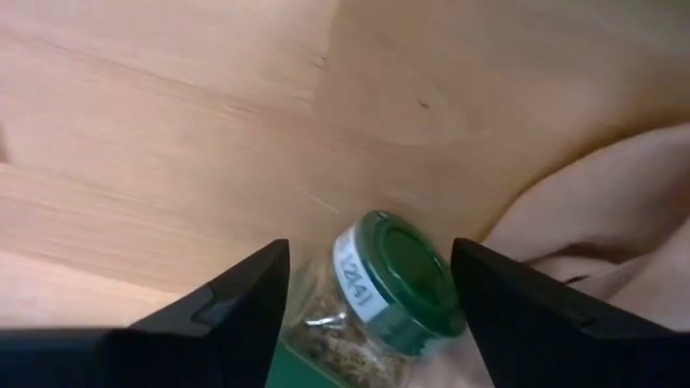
Question: How far off is the green-capped spice jar at pixel column 384, row 296 from whoever took this picture? A rough figure will do.
Answer: 9cm

Question: How far off is the spot at pixel column 262, row 355 from whoever took this picture? A rough figure will do.
Answer: 7cm

Question: How far off is the spot at pixel column 414, row 97 from whoever took this picture? A rough figure will do.
Answer: 10cm

Question: How far off is the spot at pixel column 380, row 93 from whoever took this picture? A rough figure will do.
Answer: 10cm

Question: How far off is the spot at pixel column 640, row 150 from whoever took this picture? A rough figure will do.
Answer: 10cm

Question: How far off is the spot at pixel column 113, row 208 from whoever took this picture? A rough figure will do.
Answer: 13cm

Question: Which lies at a shorter distance from the camera: the spot at pixel column 52, row 165 or the spot at pixel column 81, row 277?
Answer: The spot at pixel column 52, row 165

Question: Based on this photo, what's the distance between the spot at pixel column 640, row 150 and the green-capped spice jar at pixel column 384, row 296? A rough figure will do.
Answer: 8cm

